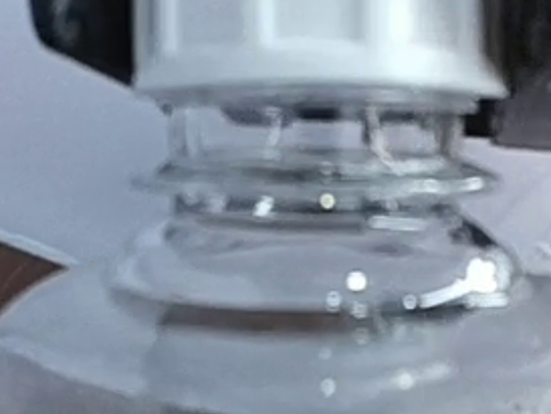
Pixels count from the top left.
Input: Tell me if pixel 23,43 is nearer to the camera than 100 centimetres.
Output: yep
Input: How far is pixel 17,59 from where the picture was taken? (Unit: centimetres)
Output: 69 centimetres
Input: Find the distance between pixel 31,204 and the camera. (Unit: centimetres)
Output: 75 centimetres
